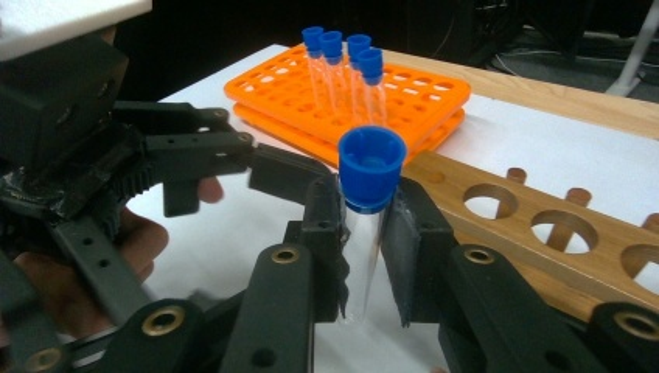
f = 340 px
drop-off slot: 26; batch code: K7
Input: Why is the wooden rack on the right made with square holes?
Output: The holes in the wooden rack are actually round, not square.
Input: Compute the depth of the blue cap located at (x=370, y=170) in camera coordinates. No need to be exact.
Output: Approximately 7 centimetres.
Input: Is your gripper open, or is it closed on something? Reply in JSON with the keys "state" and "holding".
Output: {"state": "closed", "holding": "clear tube with a blue cap"}
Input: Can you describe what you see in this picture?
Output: My gripper is at a white work surface with a clear, blue-capped tube between its jaws, near an orange rack of similar tubes and a wooden rack with round holes, while another mechanical gripper and part of a hand show on the left.
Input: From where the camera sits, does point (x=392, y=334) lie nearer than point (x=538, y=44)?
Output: yes
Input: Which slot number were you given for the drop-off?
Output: The drop-off slot I was given is 26.
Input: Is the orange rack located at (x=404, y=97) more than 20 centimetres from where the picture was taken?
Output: yes
